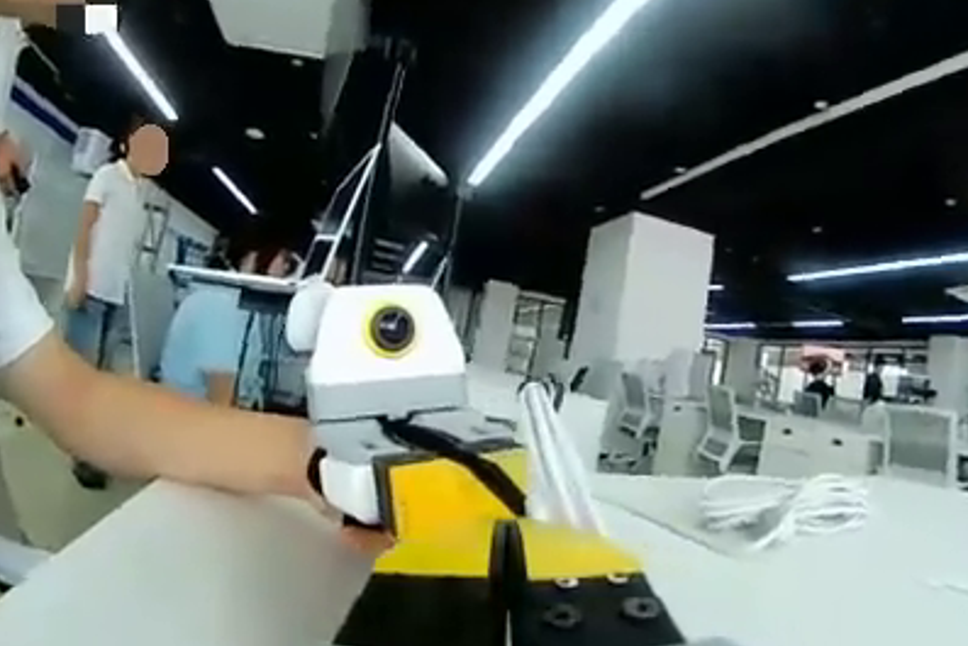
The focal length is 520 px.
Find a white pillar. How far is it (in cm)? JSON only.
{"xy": [649, 266], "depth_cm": 500.7}
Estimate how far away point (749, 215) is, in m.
4.678
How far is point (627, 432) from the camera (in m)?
4.345
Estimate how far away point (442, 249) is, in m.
1.739
